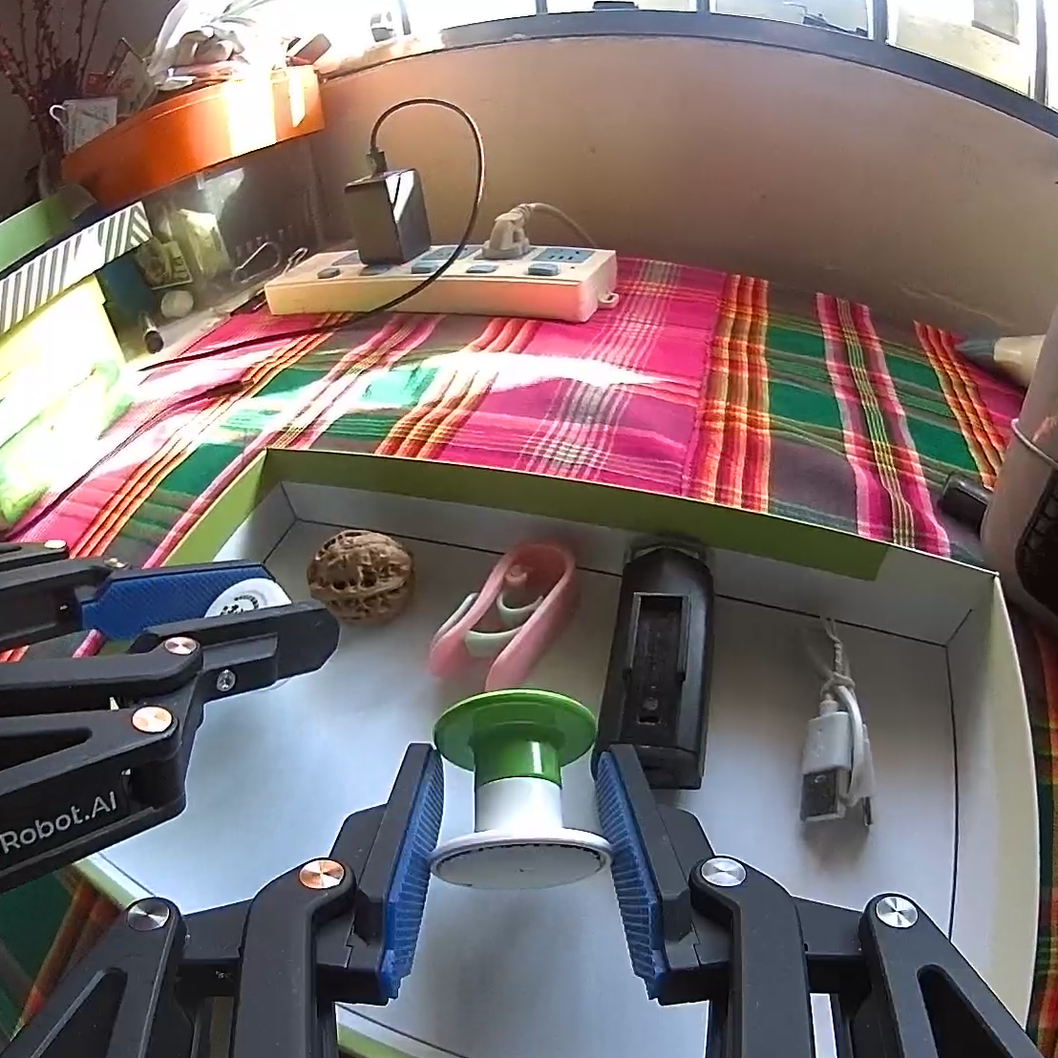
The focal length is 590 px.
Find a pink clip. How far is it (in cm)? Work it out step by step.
Location: (526, 600)
Opposite edges: (476, 594), (547, 646)
Size in pixels = sqrt((547 - 476)^2 + (646 - 594)^2) = 88 px
Real size ≈ 2.4 cm
Depth = focal length * real size / size in pixels = 590 * 2.4 / 88 = 16.1 cm
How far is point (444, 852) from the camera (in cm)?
9.3
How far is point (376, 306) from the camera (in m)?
0.35
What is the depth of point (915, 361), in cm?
27.6
